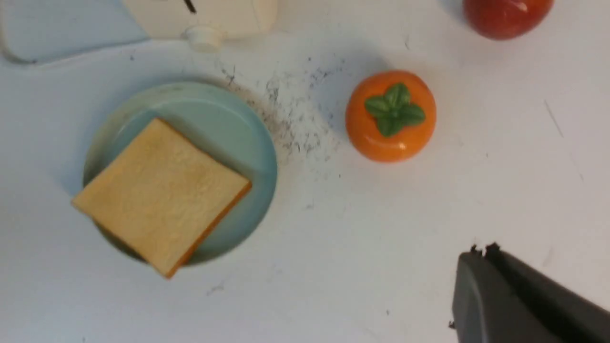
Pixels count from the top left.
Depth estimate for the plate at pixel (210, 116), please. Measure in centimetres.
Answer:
It's about 45.8 centimetres away.
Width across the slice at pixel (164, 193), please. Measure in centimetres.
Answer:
I'd put it at 12.0 centimetres.
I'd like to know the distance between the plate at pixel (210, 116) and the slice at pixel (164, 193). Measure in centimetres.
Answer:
It's about 9.7 centimetres.
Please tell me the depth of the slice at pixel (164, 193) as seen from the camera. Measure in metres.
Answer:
Its depth is about 0.417 metres.
